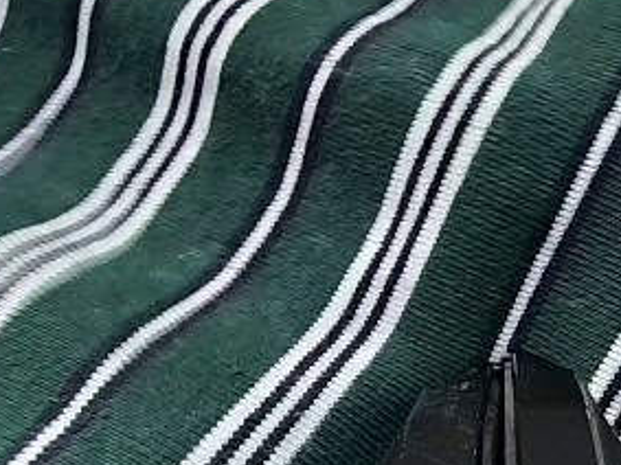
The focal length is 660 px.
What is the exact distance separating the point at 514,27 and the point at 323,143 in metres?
0.037

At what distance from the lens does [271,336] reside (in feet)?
0.325

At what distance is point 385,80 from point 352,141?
1.1 cm

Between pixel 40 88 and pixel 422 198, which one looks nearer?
pixel 422 198

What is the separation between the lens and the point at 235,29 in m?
0.124

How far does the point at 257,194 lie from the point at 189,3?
0.125 feet

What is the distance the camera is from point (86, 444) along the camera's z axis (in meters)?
0.094

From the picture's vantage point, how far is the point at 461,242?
9.8 centimetres

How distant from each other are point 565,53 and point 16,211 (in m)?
0.095

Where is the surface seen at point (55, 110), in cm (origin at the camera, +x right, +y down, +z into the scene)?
(-4.5, -2.1, 14.2)

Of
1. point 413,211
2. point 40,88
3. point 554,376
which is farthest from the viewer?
point 40,88

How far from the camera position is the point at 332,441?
0.280 ft

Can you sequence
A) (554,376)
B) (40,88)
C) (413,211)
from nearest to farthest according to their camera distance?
(554,376)
(413,211)
(40,88)

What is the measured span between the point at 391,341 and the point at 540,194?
0.031 meters

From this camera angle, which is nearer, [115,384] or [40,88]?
[115,384]

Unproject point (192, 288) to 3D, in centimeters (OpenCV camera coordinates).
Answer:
(-1.8, 0.9, 11.0)

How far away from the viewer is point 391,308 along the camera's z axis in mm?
97

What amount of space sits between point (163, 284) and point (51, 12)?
6.9 cm

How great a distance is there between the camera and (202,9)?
129 millimetres

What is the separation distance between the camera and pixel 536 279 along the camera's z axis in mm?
95

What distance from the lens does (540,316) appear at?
0.308ft

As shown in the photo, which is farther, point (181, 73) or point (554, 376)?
point (181, 73)

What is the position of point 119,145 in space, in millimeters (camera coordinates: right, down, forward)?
(-33, -14, 132)
